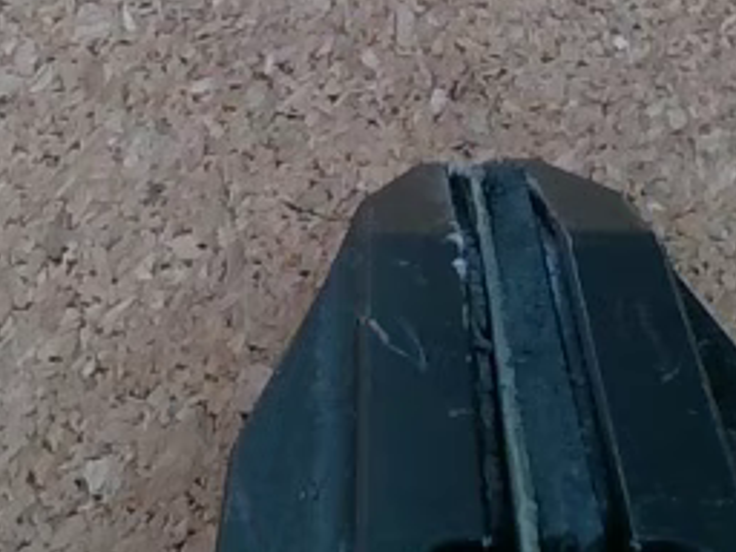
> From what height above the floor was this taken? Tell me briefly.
The camera is 3.9 in above the floor.
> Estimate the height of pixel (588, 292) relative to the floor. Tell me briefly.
Pixel (588, 292) is 1.1 in above the floor.
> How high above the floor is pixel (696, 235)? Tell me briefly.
Measured up from the floor, pixel (696, 235) is at 0.0 in.
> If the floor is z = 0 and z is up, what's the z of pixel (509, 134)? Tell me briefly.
Measured up from the floor, pixel (509, 134) is at 0.0 in.
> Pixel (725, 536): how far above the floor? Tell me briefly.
Measured up from the floor, pixel (725, 536) is at 1.4 in.
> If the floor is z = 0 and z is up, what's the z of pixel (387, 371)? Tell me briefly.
Measured up from the floor, pixel (387, 371) is at 1.2 in.
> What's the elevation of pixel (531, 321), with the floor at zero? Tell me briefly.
Relative to the floor, the height of pixel (531, 321) is 1.1 in.
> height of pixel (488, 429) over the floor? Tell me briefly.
Measured up from the floor, pixel (488, 429) is at 1.3 in.
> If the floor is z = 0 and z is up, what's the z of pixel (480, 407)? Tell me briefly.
Measured up from the floor, pixel (480, 407) is at 1.3 in.
